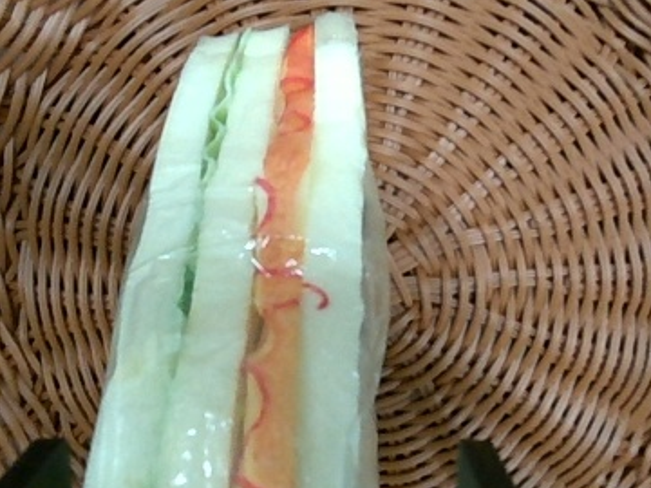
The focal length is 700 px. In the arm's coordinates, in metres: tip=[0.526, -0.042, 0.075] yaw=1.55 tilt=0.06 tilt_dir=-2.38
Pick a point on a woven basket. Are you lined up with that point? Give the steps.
Woven basket: pixel (606, 150)
Going straight down, the gripper lands at: (269, 456)
Error right in the picture ≈ 0.096 m
Error up in the picture ≈ 0.069 m
Picture right, in the arm's axes = (cos(yaw), sin(yaw)) = (cos(1.55), sin(1.55)) = (0.021, 1.000)
Picture up, in the arm's axes = (-sin(yaw), cos(yaw)) = (-1.000, 0.021)
Move = error right × picture right + error up × picture up = 0.096 × (0.021, 1.000) + 0.069 × (-1.000, 0.021) = (-0.067, 0.097) m
Target = tip + move = (0.526, -0.042) + (-0.067, 0.097) = (0.459, 0.055) m
Length of the move = √((-0.067)² + 0.097²) = 0.118 m
Lined up (within 0.02 m)? 0.118 ≥ 0.02, so no
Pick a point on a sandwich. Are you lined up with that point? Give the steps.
Sandwich: pixel (254, 311)
Going straight down, the gripper lands at: (269, 456)
Error right in the picture ≈ 0.000 m
Error up in the picture ≈ 0.040 m
Picture right, in the arm's axes = (cos(yaw), sin(yaw)) = (cos(1.55), sin(1.55)) = (0.021, 1.000)
Picture up, in the arm's axes = (-sin(yaw), cos(yaw)) = (-1.000, 0.021)
Move = error right × picture right + error up × picture up = 0.000 × (0.021, 1.000) + 0.040 × (-1.000, 0.021) = (-0.040, 0.001) m
Target = tip + move = (0.526, -0.042) + (-0.040, 0.001) = (0.486, -0.041) m
Length of the move = √((-0.040)² + 0.001²) = 0.040 m
Lined up (within 0.02 m)? 0.040 ≥ 0.02, so no
